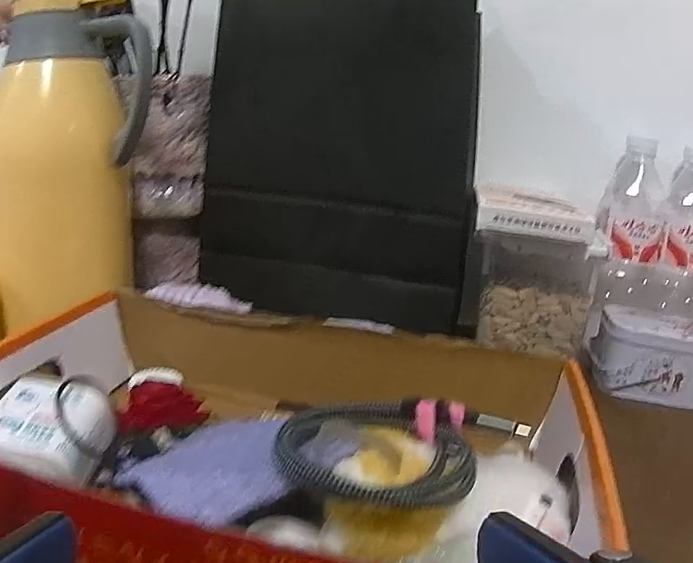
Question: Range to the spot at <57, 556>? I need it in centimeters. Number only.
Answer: 10.5

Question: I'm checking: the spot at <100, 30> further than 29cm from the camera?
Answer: yes

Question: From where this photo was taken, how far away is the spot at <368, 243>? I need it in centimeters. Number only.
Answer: 56.9

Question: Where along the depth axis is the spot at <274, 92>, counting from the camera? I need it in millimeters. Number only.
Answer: 569

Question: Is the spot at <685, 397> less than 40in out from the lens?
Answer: yes

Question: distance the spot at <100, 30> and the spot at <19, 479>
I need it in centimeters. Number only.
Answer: 39.1

